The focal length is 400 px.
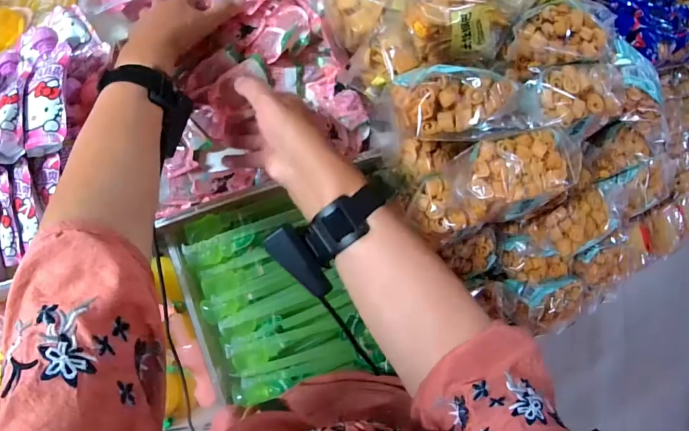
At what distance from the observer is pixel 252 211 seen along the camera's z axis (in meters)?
0.520

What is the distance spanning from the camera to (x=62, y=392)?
0.143 metres

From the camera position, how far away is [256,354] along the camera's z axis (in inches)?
19.93

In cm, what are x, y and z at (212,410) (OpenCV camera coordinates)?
(-17.8, 27.8, 49.5)

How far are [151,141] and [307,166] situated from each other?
0.131 meters

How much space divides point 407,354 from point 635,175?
1.175 ft

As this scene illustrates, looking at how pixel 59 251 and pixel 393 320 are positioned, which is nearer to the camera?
pixel 59 251

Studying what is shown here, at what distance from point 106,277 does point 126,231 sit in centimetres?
5.2

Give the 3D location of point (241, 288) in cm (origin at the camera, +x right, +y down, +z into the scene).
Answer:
(-13.3, 9.5, 50.2)

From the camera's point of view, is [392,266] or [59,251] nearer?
[59,251]

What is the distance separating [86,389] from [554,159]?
0.361 meters

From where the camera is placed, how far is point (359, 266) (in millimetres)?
324

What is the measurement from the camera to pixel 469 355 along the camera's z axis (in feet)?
0.911

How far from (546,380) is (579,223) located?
0.559ft

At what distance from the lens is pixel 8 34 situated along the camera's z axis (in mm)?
395

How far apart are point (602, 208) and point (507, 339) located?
0.208 meters

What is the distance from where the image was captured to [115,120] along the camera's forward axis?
0.863 ft

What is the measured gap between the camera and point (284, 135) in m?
0.335

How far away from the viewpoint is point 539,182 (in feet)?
0.969

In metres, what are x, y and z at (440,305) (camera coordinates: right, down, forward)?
(0.076, 0.067, 0.299)
